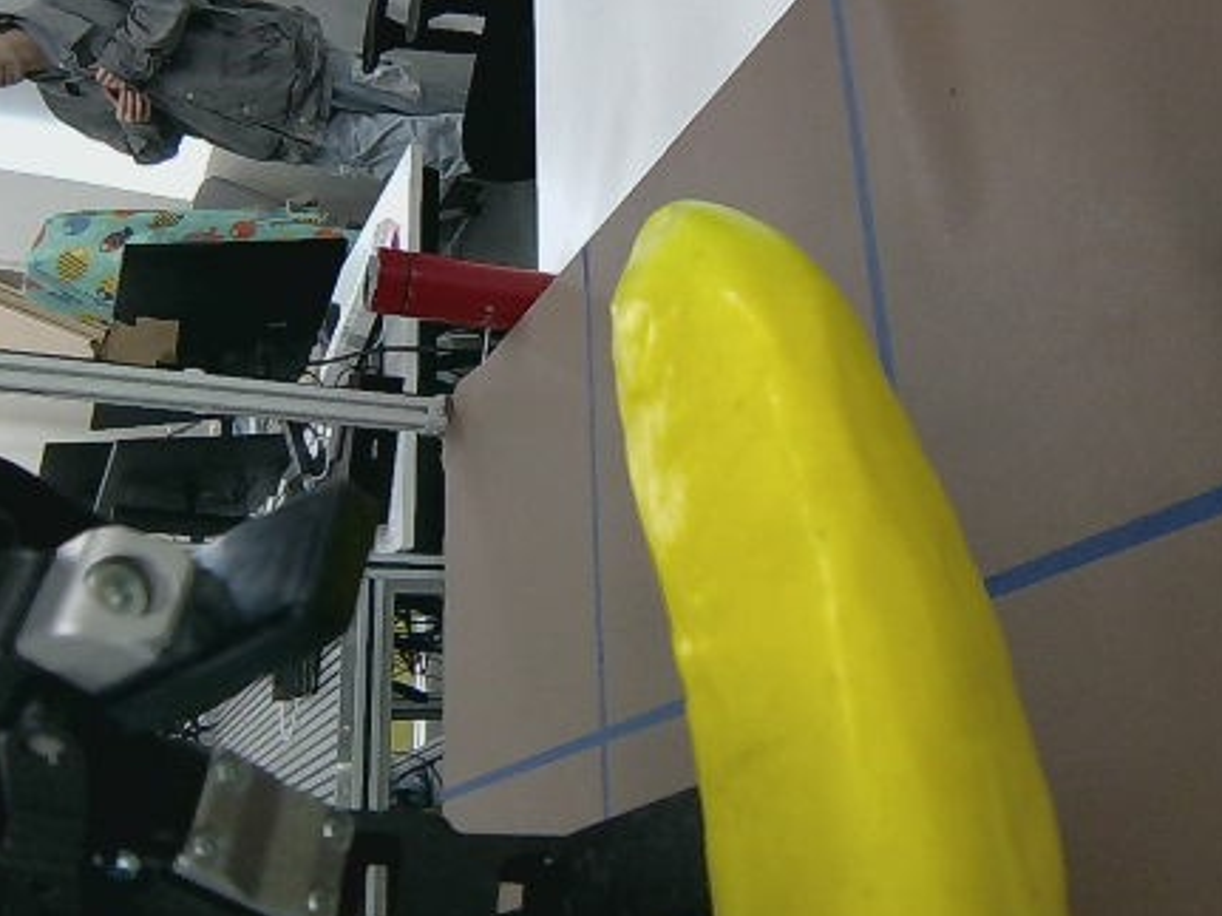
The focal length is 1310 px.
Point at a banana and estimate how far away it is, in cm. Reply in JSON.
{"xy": [883, 846], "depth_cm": 13.5}
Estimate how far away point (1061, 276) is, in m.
0.58
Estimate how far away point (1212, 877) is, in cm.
46.9
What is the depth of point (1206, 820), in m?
0.47
